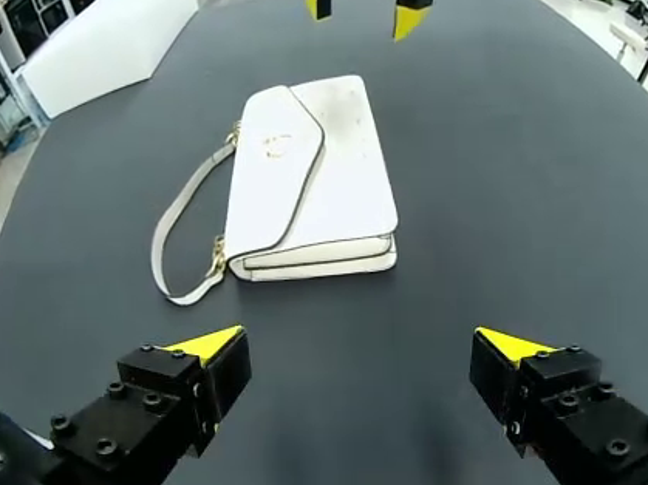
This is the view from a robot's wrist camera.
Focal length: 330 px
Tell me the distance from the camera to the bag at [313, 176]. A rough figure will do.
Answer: About 26 cm.
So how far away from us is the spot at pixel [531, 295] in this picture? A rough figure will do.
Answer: About 24 cm.
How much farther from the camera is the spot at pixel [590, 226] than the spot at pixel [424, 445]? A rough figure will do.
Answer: About 7 cm.
